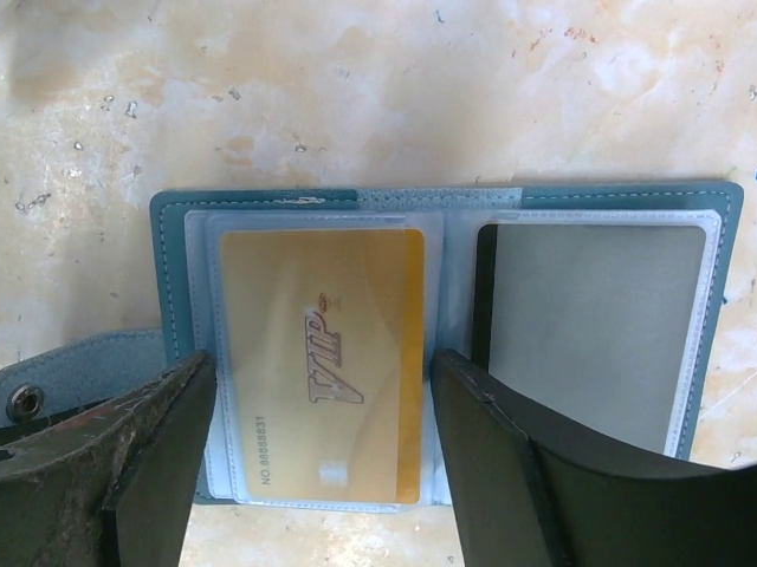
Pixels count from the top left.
[request] right or left: which way should the card holder near (199,217) be moved, in this photo, to come into line with the gripper?
[reply] right
[request] Imagine someone sliding the yellow card over to the card holder near (199,217). Right or left, in the image?
[reply] left
